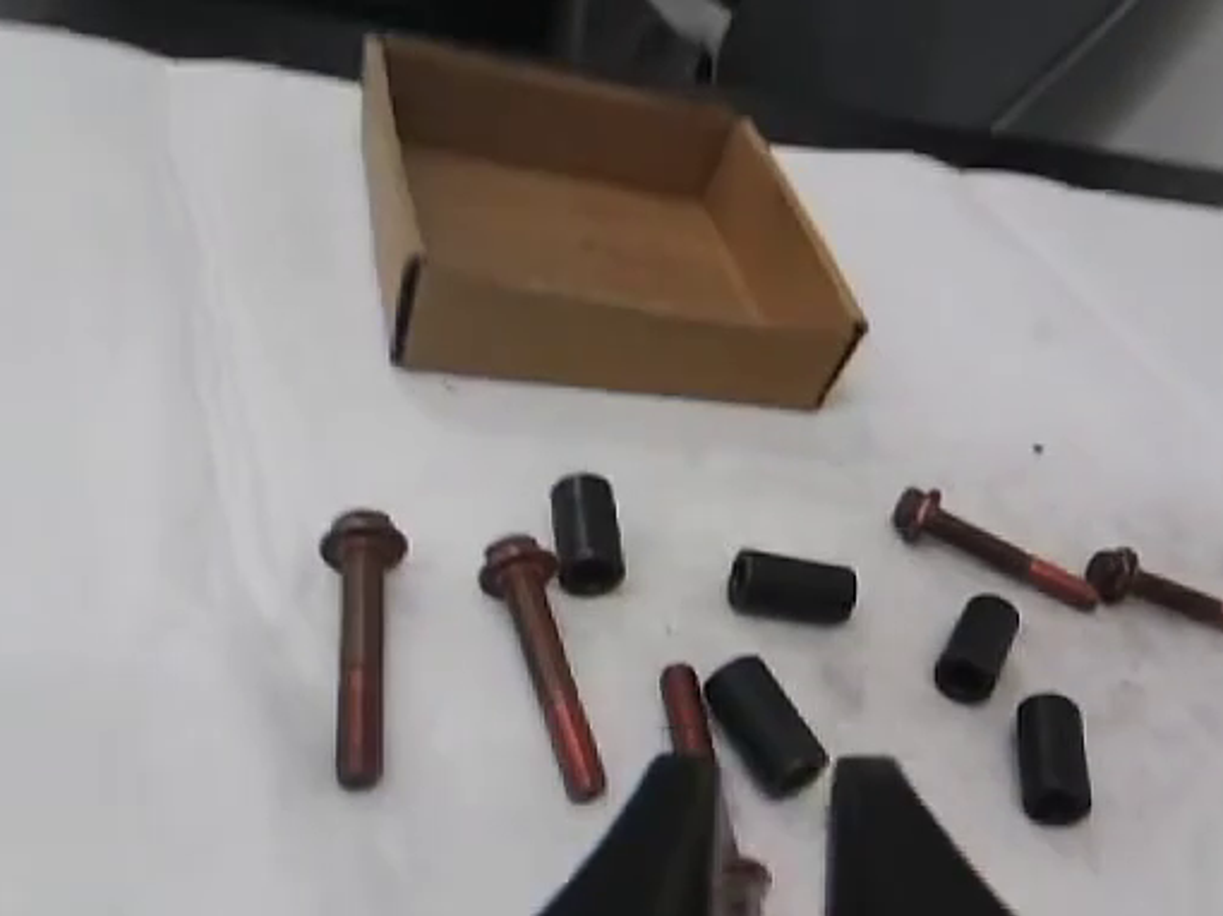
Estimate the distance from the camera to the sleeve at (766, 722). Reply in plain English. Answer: Seen from the camera, the sleeve at (766, 722) lies at a depth of 28.5cm.
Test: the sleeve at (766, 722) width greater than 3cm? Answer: No
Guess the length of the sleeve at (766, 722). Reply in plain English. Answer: Taking its longest dimension, the sleeve at (766, 722) measures about 3.6cm.
